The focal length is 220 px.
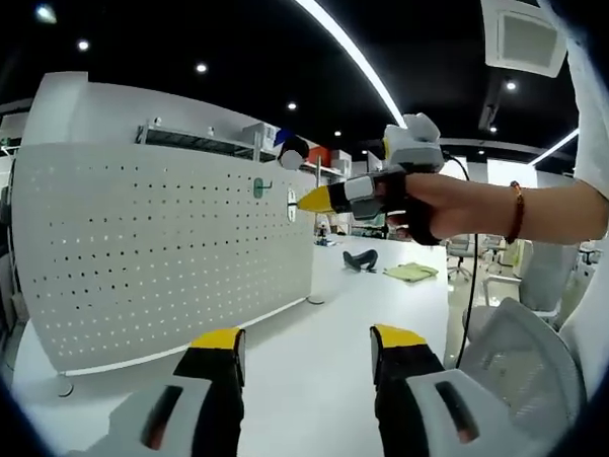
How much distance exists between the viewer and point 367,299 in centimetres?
63.7

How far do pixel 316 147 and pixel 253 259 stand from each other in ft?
15.125

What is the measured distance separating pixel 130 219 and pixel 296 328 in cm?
40.9

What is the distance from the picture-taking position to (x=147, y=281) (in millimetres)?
274

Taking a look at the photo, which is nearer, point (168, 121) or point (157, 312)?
point (157, 312)

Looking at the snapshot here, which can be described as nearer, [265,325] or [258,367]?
[258,367]

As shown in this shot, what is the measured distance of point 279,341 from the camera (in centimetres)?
40.2

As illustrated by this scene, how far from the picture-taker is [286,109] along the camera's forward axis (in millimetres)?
3662

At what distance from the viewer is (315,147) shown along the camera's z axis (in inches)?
182.31

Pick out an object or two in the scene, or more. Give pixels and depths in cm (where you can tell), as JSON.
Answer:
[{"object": "white table", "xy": [329, 335], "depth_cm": 43.2}, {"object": "grey chair", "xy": [526, 356]}, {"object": "white pegboard panel", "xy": [168, 254], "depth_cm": 30.6}, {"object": "green hook", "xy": [262, 187], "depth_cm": 45.9}]

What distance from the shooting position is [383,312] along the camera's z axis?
537 millimetres

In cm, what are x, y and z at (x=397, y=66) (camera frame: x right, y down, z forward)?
(126.0, -219.0, 207.6)

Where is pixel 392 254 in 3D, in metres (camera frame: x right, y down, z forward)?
(0.570, 0.170, 1.301)

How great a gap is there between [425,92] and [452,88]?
19.53 inches

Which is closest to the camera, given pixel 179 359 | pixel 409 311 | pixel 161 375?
pixel 161 375

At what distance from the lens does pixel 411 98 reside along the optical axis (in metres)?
2.819

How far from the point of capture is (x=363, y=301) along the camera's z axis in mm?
618

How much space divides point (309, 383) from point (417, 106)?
4218mm
